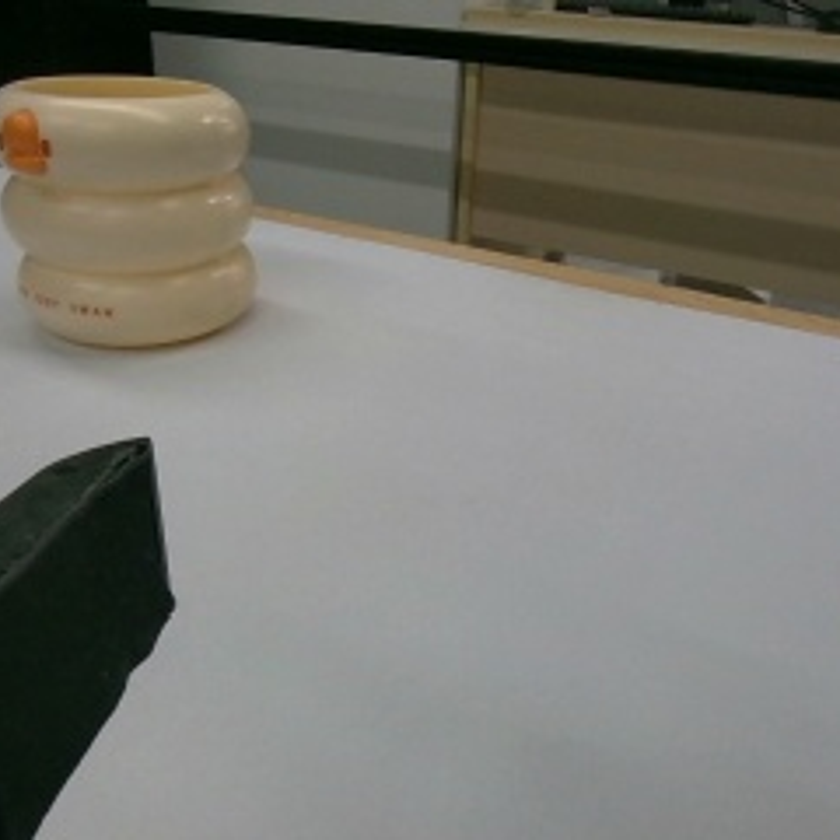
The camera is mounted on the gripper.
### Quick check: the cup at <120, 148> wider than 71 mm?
Yes.

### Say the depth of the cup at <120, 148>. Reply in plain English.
The cup at <120, 148> lies at roughly 284 mm from the camera.

